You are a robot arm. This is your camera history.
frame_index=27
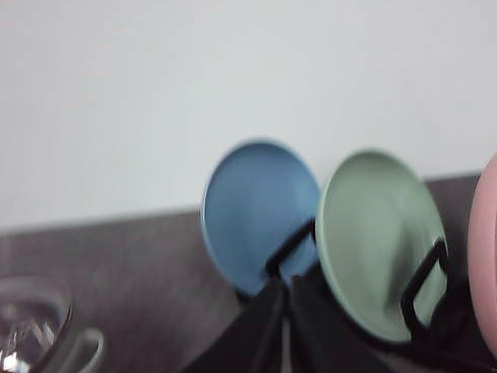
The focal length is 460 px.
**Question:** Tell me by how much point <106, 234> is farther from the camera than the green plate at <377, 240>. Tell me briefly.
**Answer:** By about 16.3 inches.

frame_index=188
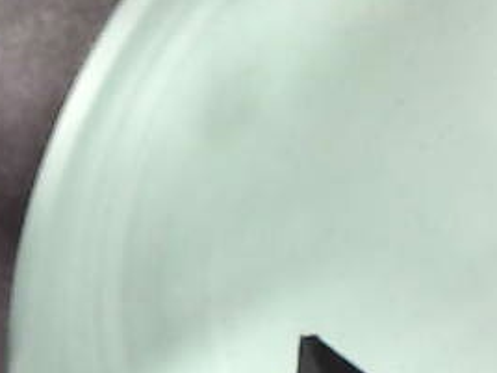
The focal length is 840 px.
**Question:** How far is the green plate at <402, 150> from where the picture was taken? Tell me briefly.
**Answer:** 6.3 inches from the camera.

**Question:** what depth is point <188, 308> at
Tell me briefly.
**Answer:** Somewhere near 6.0 inches.

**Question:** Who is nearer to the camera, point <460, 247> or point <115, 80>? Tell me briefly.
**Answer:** Going with point <115, 80>.

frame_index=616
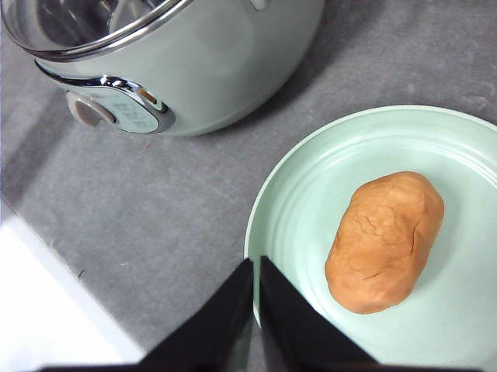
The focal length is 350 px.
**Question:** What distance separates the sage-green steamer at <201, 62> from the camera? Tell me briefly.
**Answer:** Around 9.2 inches.

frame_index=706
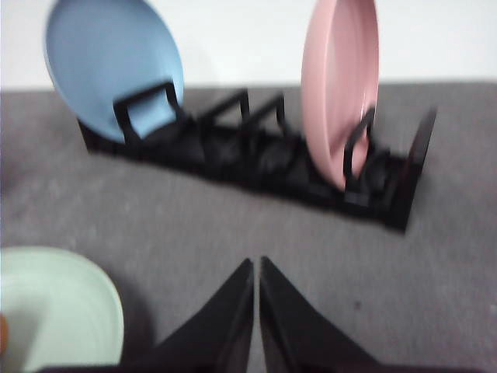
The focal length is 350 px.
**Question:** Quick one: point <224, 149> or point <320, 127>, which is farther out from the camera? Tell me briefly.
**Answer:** Looks like point <224, 149>.

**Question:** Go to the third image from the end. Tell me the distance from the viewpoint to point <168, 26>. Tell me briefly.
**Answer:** Somewhere near 4.9 inches.

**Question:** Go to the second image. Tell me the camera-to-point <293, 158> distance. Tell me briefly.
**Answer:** I'd estimate 6.0 inches.

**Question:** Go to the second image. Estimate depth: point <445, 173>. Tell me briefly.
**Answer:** About 6.5 inches from the camera.

